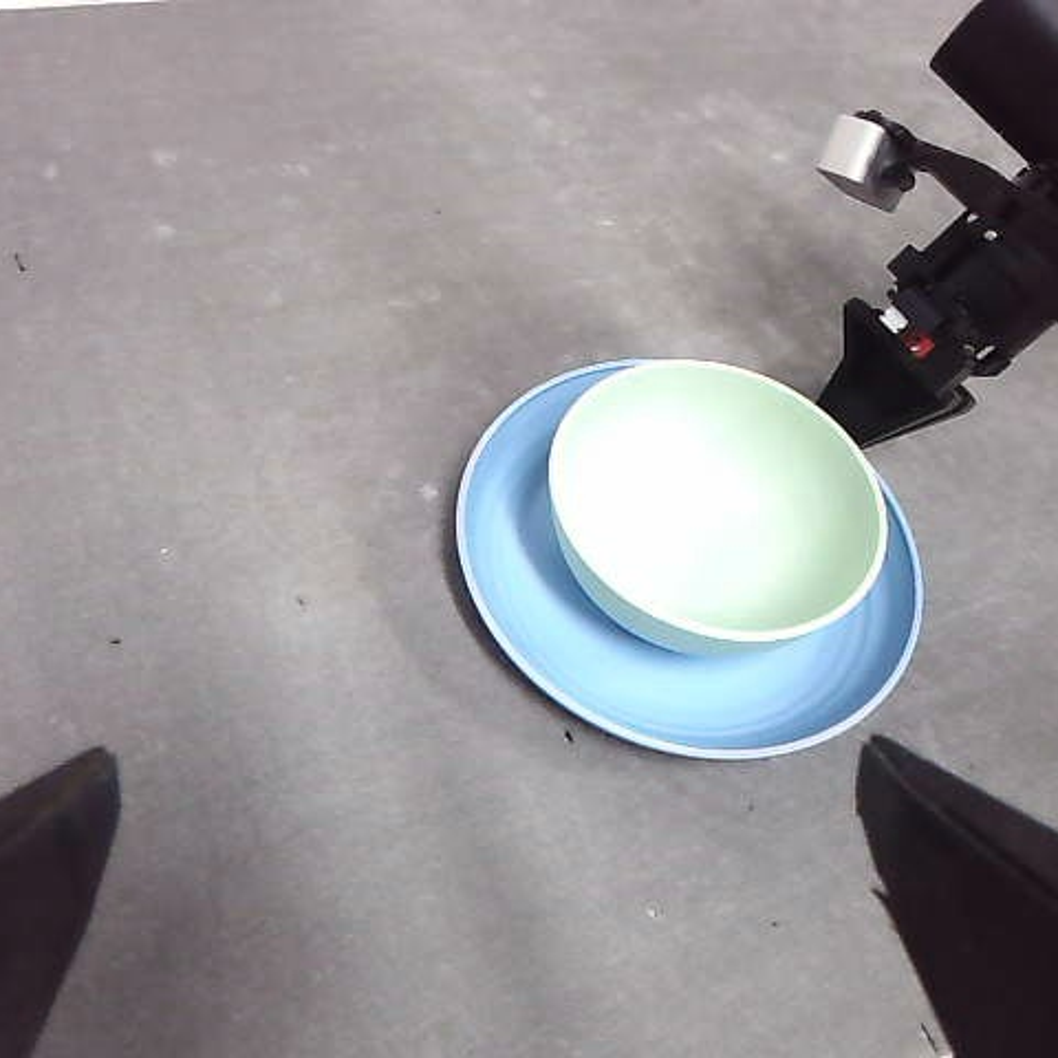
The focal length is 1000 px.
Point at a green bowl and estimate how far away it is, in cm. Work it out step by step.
Pixel: (719, 508)
Endpoints: (555, 526), (876, 478)
Apparent span = sqrt((876 - 555)^2 + (526 - 478)^2) = 325 px
Actual span: about 13.7 cm
Depth = focal length * actual span / apparent span = 1000 * 13.7 / 325 = 42.2 cm
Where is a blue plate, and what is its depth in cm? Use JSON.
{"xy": [776, 699], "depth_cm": 40.6}
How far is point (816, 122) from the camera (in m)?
0.738
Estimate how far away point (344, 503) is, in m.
0.452
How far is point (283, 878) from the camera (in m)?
0.344
